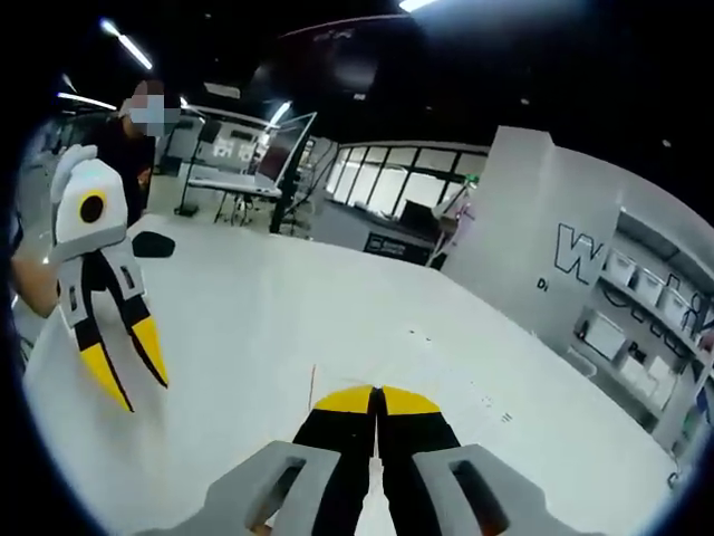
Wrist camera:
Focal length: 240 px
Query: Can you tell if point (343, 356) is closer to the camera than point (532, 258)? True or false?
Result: true
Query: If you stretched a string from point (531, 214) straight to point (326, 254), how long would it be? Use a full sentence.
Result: A string stretched from point (531, 214) to point (326, 254) would measure 2.49 m.
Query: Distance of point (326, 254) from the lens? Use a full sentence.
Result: Looking through the camera, point (326, 254) is about 0.71 m away.
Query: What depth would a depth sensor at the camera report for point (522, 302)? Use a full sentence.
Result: Point (522, 302) has a depth from the camera of 2.23 m.
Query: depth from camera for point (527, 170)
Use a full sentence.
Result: The distance from the camera to point (527, 170) is 2.12 m.
